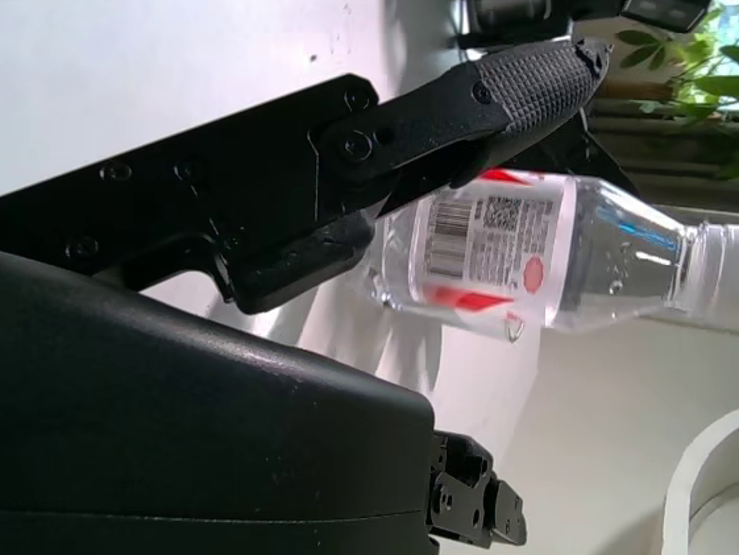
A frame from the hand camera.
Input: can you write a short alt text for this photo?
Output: a black robotic gripper next to a clear plastic bottle with a red and white label, with green leaves in the background.
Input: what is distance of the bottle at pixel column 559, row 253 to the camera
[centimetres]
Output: 15.3
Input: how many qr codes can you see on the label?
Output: there's one qr code on the label.
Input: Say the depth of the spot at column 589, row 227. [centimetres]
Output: 15.2
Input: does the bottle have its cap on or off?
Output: cap on
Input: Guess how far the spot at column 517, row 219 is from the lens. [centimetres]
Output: 15.6
